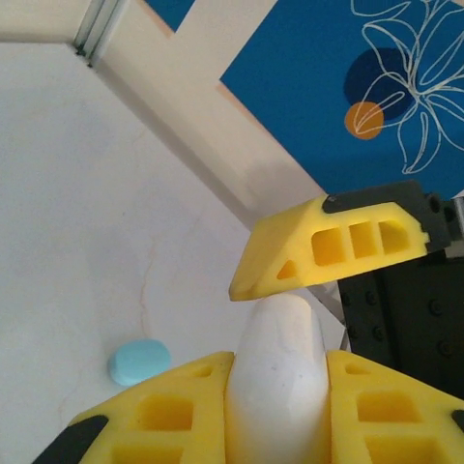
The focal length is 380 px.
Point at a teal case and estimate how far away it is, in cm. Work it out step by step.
Pixel: (139, 361)
Opposite edges: (110, 373), (165, 348)
Apparent size = √((165 − 110)² + (373 − 348)²) = 60 px
True size ≈ 5.7 cm
Distance = focal length × true size ÷ apparent size = 380 × 5.7 ÷ 60 = 36.1 cm
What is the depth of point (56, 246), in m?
0.419
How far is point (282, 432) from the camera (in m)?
0.063
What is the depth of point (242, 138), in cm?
69.6
